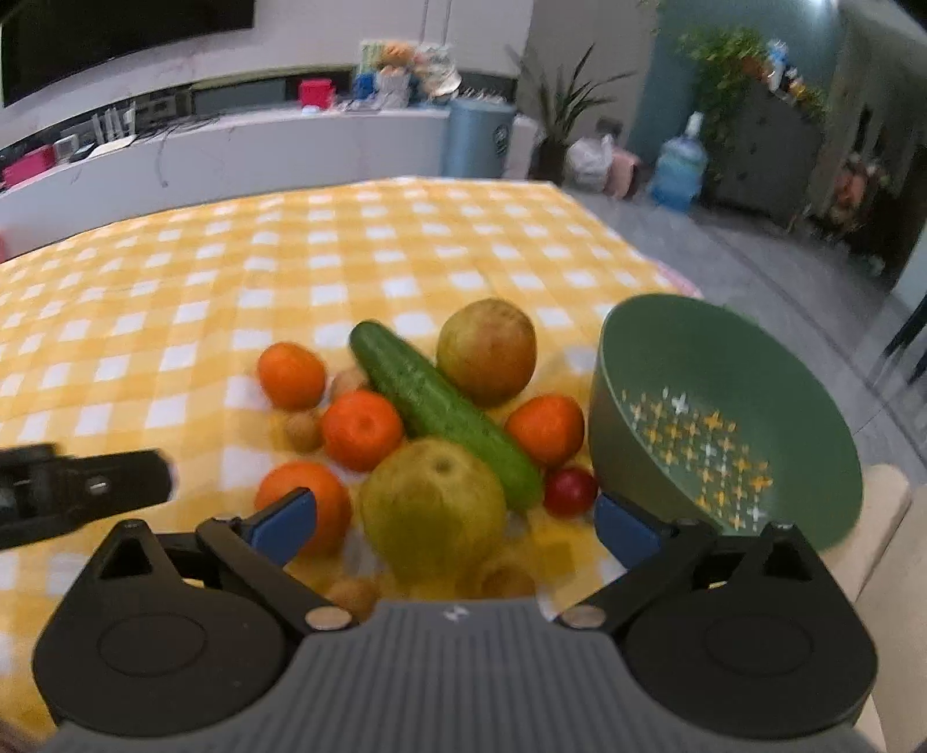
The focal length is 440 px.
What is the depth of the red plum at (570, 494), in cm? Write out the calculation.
Physical span ≈ 2.9 cm
Edges: (569, 518), (572, 465)
Span in pixels = √((572 - 569)² + (518 - 465)²) = 53 px
Distance from the camera = focal length × physical span / span in pixels = 440 × 2.9 / 53 = 24.1 cm
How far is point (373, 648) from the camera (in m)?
0.05
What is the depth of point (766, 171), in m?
2.04
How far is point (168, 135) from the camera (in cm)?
113.4
